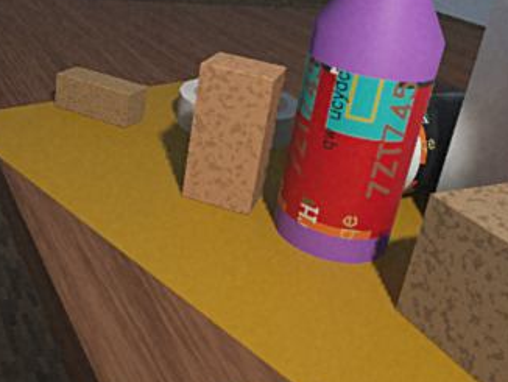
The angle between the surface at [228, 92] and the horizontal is 90°.
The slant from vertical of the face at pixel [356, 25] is 31°.
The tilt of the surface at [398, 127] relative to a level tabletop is 90°.
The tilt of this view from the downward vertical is 64°.
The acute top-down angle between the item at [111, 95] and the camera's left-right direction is 21°.
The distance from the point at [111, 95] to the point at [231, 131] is 14.0 centimeters.
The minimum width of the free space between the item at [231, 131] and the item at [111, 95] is 8.7 centimeters.
